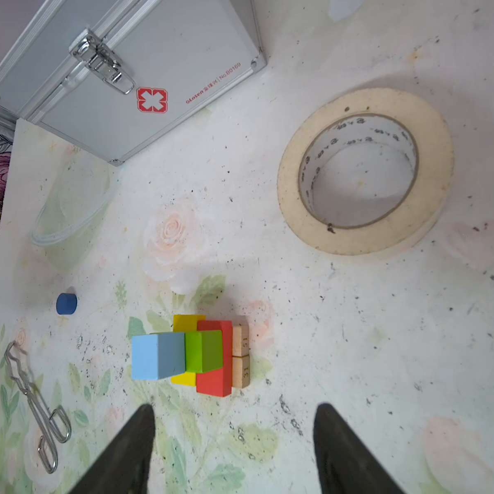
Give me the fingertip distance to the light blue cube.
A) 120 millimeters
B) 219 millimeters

A

